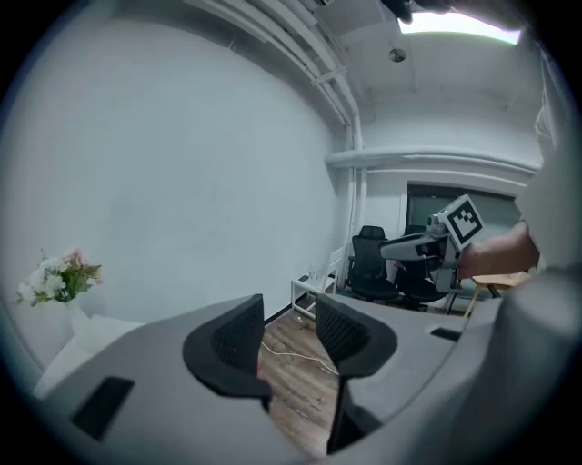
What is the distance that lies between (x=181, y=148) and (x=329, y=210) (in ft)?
6.687

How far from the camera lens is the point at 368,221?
204.1cm

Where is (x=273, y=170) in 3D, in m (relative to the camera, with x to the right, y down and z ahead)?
(-0.155, -0.546, 1.184)

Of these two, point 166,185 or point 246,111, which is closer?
point 166,185

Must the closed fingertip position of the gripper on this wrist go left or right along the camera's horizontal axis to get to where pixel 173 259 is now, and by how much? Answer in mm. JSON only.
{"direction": "left", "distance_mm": 707}

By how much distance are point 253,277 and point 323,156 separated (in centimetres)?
185.8

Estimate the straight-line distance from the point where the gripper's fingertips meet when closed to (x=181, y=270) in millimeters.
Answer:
926

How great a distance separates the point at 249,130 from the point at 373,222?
208.3 cm

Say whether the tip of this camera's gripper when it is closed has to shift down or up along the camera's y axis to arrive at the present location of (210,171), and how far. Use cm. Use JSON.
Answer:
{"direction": "up", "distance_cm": 43.7}

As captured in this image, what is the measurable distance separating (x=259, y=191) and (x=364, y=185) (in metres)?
1.615

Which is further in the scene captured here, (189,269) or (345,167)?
(345,167)

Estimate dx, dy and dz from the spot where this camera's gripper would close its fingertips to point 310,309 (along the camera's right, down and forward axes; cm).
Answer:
(25.0, 95.9, 147.7)

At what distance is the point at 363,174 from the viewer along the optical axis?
6.121ft

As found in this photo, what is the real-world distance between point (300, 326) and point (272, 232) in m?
1.095

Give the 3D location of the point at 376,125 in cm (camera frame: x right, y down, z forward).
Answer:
(137.2, -165.5, 163.8)

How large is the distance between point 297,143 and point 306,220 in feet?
3.008

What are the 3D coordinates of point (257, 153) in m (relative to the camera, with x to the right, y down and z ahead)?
(-0.268, -0.630, 1.031)

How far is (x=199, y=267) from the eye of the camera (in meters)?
0.793

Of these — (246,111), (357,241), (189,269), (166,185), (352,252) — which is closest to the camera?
(166,185)

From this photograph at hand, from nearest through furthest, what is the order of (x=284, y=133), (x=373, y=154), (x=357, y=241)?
(x=284, y=133) → (x=373, y=154) → (x=357, y=241)

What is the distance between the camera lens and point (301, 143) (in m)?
1.444

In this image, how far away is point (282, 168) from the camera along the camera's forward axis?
1.265 meters

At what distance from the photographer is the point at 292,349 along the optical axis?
1.036 meters

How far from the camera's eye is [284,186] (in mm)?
1317

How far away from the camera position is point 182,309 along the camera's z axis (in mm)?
700

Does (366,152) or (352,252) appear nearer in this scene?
(366,152)

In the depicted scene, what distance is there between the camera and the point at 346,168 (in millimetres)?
2154
